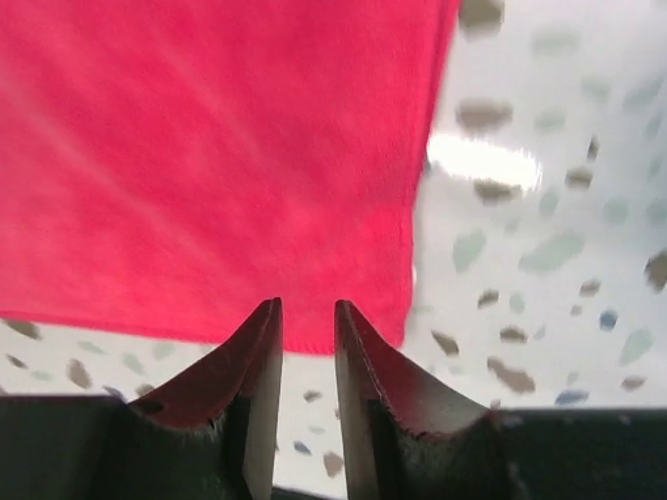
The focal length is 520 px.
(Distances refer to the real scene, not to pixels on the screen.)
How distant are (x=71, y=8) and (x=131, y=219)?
0.09 metres

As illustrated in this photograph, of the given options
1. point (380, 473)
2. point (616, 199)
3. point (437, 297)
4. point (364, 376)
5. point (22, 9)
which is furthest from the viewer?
point (437, 297)

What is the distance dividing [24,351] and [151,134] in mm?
156

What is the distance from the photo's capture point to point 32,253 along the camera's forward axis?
0.786ft

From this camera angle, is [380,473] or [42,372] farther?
[42,372]

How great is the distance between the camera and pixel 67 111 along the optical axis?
202 mm

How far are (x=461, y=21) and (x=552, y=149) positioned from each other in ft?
0.20

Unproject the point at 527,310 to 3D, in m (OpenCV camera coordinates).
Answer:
(0.089, 0.028, 0.240)

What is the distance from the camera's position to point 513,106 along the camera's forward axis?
196 mm

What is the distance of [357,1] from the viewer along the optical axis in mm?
178

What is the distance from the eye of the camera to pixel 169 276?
240mm

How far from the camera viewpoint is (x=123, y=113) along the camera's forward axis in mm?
200

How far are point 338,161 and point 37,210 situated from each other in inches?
5.46

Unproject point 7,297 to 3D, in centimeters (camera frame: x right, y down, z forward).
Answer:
(-16.7, 2.4, 25.4)

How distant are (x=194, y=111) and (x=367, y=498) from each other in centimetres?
15.8

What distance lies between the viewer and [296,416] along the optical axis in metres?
0.28

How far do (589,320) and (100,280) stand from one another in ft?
0.76

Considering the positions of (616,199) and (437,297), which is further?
(437,297)

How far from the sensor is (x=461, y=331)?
24.8 cm

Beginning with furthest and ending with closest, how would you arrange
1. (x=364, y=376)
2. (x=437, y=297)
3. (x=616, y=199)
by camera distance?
(x=437, y=297) → (x=616, y=199) → (x=364, y=376)

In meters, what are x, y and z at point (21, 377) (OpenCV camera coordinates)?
(-0.177, 0.072, 0.282)

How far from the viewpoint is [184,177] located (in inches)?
8.39

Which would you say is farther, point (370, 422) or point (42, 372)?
point (42, 372)
